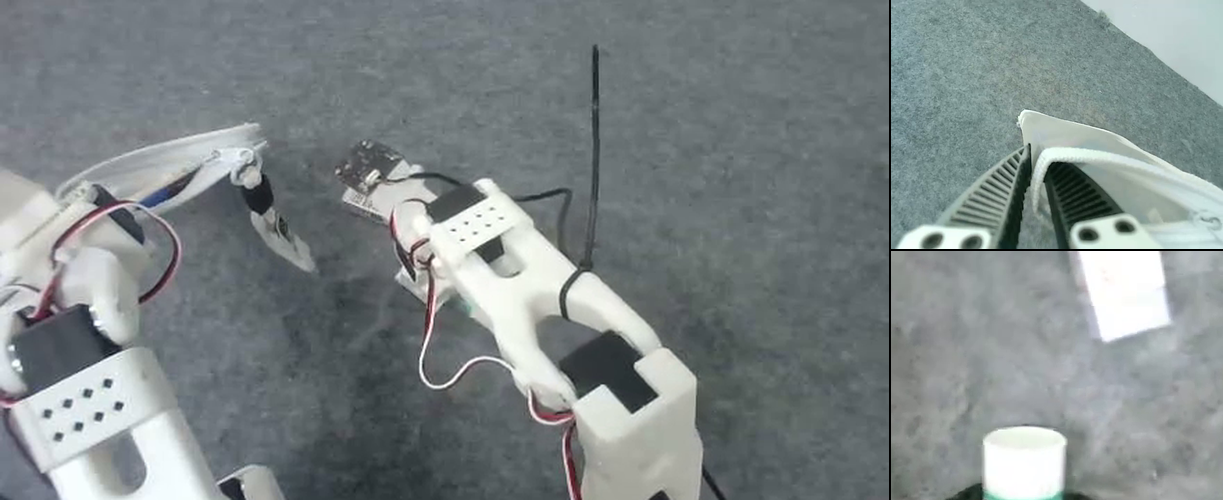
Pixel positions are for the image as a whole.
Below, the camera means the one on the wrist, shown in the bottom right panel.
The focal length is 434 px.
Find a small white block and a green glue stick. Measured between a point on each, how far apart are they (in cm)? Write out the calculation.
Small white block: pixel (1117, 265), depth: about 10.5 cm
Green glue stick: pixel (1024, 453), depth: about 10.6 cm
Difference in the image plane: about 5.1 cm
Depth difference = 10.6 - 10.5 = 0.1 cm
Straight-line distance = sqrt(difference in the image plane^2 + depth difference^2) = sqrt(5.1^2 + 0.1^2) = 5.1 cm
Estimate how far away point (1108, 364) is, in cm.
11.2
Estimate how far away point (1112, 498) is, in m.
0.12
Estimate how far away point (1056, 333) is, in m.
0.11
